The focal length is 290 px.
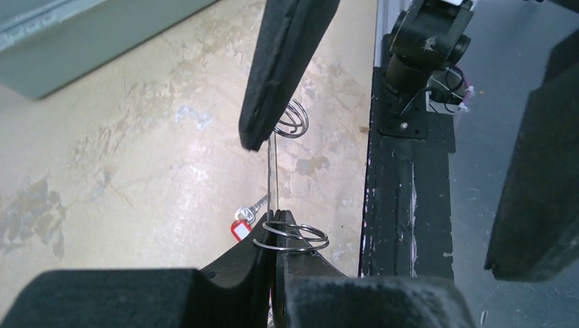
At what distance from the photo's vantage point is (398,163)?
412 millimetres

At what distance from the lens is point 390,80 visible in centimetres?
43.7

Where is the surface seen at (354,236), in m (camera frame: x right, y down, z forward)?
(0.077, 0.090, 0.375)

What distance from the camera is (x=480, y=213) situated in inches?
15.08

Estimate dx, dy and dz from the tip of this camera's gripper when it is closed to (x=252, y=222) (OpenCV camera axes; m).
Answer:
(-0.045, 0.048, 0.231)

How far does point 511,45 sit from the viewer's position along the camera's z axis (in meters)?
0.504

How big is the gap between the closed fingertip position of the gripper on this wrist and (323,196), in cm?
25.2

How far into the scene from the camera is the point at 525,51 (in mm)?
498

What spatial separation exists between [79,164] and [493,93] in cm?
63.0

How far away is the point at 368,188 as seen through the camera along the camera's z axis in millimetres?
399

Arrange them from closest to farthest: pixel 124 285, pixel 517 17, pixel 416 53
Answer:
pixel 124 285 < pixel 416 53 < pixel 517 17

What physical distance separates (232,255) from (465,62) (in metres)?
0.536

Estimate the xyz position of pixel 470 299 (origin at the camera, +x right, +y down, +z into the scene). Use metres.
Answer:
(0.208, 0.156, 0.342)

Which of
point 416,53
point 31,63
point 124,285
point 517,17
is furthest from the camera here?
point 517,17

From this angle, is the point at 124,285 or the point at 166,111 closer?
the point at 124,285

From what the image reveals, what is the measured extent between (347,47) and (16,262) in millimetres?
557

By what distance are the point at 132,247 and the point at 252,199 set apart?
0.523ft

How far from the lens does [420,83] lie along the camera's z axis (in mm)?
403

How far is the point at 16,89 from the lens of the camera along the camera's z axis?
41.0 centimetres

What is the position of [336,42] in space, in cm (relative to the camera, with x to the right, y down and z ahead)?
(7.3, -21.6, 50.8)

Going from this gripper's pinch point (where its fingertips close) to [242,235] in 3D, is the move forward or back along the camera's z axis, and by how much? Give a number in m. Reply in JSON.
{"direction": "forward", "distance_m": 0.222}

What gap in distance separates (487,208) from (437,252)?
96mm

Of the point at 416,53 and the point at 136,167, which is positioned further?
the point at 136,167

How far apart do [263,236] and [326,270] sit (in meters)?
0.038

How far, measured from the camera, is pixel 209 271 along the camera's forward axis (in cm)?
7.9

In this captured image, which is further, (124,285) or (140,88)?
(140,88)

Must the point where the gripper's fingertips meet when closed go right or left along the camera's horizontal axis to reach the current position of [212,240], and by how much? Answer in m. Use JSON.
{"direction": "left", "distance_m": 0.095}
